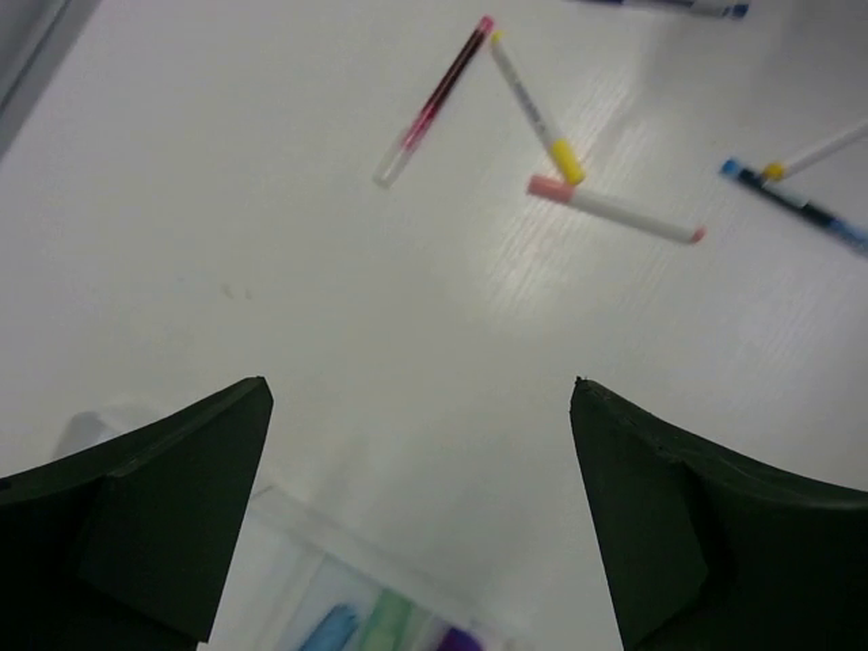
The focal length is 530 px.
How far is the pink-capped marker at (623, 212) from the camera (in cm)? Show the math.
Physical size ≈ 12.4 cm
Edges: (529, 181), (701, 238)
Apparent size = sqrt((701 - 529)^2 + (238 - 181)^2) = 181 px
Depth = focal length * physical size / apparent size = 530 * 12.4 / 181 = 36.3 cm
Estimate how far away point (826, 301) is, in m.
0.354
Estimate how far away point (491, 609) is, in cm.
36.3
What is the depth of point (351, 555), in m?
0.347
